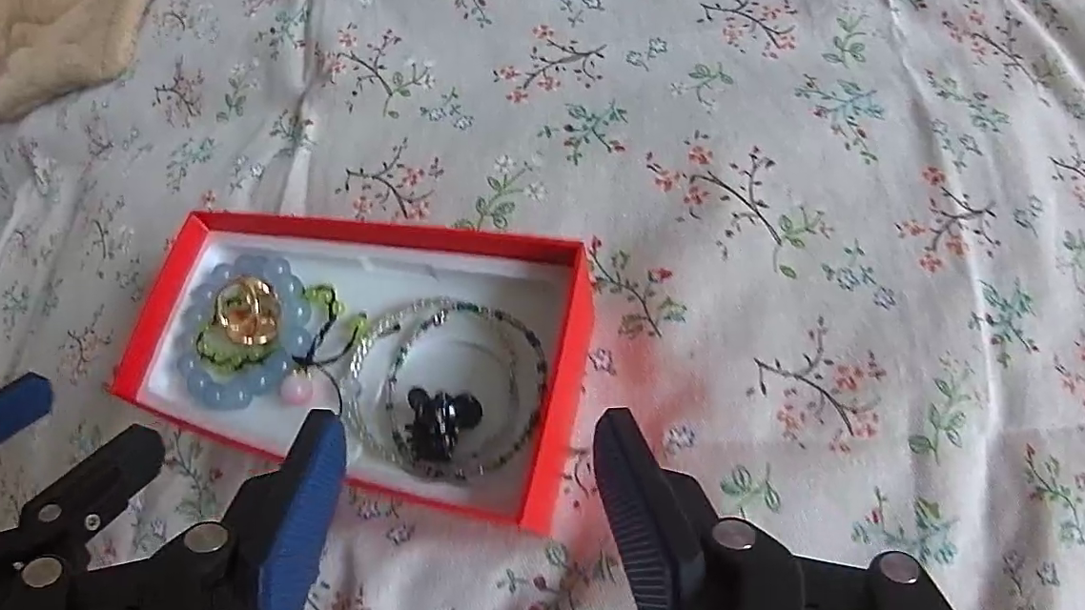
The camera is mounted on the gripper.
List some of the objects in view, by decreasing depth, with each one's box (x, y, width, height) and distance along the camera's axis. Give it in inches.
gold ring: [215, 275, 67, 73]; 9.0 in
black hair clip: [407, 387, 76, 76]; 7.0 in
red box: [110, 212, 483, 323]; 6.6 in

